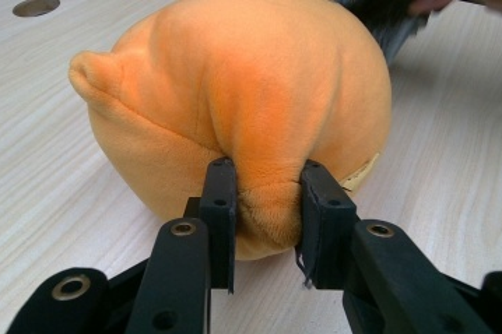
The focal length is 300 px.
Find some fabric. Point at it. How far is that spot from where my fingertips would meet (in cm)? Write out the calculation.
Where the fingertips would meet: at (263, 187), depth: about 11.4 cm
Fabric: at (266, 210), depth: about 8.9 cm
Forward = object depth - fingertip depth = 8.9 - 11.4 = -2.5 cm
Right of the fingertips: about -0.1 cm
Down from the fingertips: about 0.5 cm
Total distance = sqrt(forward^2 + right^2 + down^2) = sqrt((-2.5)^2 + (-0.1)^2 + 0.5^2) = 2.6 cm
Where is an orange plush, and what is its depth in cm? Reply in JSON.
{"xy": [249, 118], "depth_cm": 8.7}
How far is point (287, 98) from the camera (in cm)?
8.5
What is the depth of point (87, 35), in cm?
29.8
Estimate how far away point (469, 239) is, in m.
0.161
